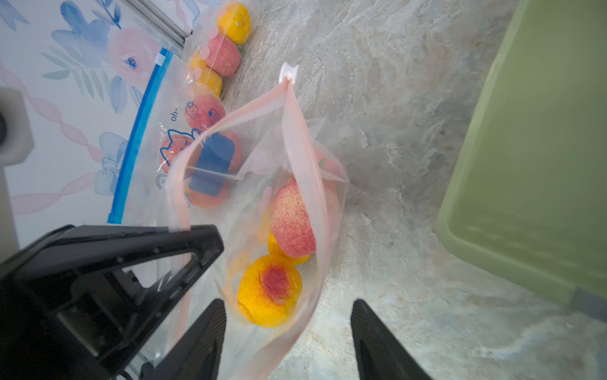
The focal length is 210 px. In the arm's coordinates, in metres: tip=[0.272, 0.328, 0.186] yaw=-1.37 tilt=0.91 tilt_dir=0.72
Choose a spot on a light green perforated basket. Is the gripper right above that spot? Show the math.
Light green perforated basket: at (523, 214)
Where the gripper would land: (374, 281)
Offset right in the picture ≈ 0.130 m
Offset up in the picture ≈ 0.057 m
Picture right, in the arm's axes = (cos(yaw), sin(yaw)) = (cos(-1.37), sin(-1.37)) = (0.199, -0.980)
Picture up, in the arm's axes = (-sin(yaw), cos(yaw)) = (0.980, 0.199)
Move = offset right * picture right + offset up * picture up = 0.130 * (0.199, -0.980) + 0.057 * (0.980, 0.199) = (0.082, -0.116) m
New position = tip + move = (0.272, 0.328) + (0.082, -0.116) = (0.354, 0.212) m
Length of the move = sqrt(0.082^2 + (-0.116)^2) = 0.142 m
Lined up (within 0.02 m)? 0.142 >= 0.02, so no
